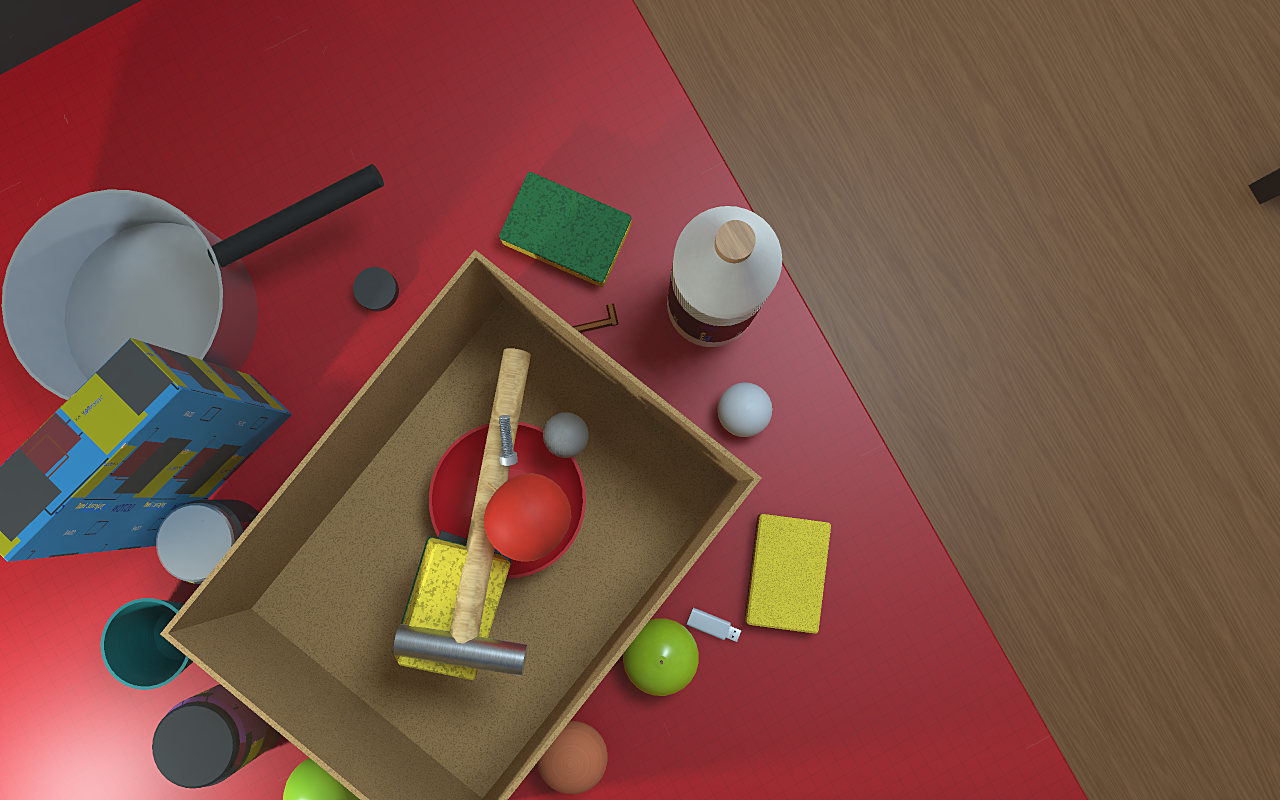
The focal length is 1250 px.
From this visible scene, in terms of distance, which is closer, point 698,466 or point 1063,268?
point 698,466

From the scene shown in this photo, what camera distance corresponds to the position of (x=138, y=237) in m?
1.243

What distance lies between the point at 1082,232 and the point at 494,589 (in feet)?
4.340

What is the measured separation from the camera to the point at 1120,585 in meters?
1.966

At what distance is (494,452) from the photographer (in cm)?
109.1

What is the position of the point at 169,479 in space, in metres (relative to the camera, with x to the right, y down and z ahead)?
(-0.408, 0.069, 1.081)

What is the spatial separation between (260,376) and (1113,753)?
1442mm

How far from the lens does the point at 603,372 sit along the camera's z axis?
116.6 centimetres

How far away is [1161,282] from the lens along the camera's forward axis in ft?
6.572

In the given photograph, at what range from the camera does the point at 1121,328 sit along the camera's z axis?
199.7 centimetres

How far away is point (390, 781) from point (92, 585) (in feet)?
1.273

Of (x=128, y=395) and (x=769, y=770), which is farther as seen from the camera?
(x=769, y=770)

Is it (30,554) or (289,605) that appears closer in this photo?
(30,554)

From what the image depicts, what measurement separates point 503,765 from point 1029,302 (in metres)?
1.210

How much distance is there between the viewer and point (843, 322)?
6.552 feet

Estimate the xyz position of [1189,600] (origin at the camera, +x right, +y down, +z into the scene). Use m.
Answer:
(0.866, 0.316, 1.965)

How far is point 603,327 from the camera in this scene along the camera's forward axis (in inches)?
48.73
